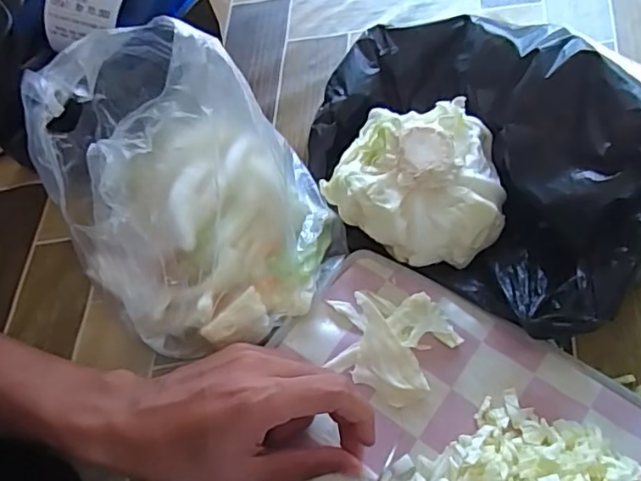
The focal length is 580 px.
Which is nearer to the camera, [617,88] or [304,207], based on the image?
[617,88]

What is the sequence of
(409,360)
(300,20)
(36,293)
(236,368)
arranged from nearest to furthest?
(236,368), (409,360), (36,293), (300,20)

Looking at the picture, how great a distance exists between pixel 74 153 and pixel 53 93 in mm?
59

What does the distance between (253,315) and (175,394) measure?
71mm

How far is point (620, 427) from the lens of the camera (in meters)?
0.314

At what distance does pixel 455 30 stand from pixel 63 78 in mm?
259

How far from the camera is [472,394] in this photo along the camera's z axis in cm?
33.4

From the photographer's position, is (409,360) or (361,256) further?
(361,256)

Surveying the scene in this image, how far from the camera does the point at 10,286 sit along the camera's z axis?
42.3 centimetres

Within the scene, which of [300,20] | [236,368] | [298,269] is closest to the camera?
[236,368]

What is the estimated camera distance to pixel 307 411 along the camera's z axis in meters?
0.281

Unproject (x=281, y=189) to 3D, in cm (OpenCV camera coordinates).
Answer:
(-2.5, -3.3, 38.4)

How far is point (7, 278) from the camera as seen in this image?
42.6 cm

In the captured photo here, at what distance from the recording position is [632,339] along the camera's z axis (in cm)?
35.1

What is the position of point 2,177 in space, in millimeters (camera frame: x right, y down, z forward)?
(-243, -47, 463)

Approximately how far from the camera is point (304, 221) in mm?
389

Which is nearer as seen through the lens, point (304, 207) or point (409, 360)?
point (409, 360)

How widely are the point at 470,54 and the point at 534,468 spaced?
27.0 centimetres

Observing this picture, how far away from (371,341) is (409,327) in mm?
24

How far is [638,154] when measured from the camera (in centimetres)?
31.4

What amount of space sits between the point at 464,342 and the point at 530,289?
0.051m

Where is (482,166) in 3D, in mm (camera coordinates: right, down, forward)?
(104, -47, 369)

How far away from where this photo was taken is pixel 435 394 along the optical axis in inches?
13.16
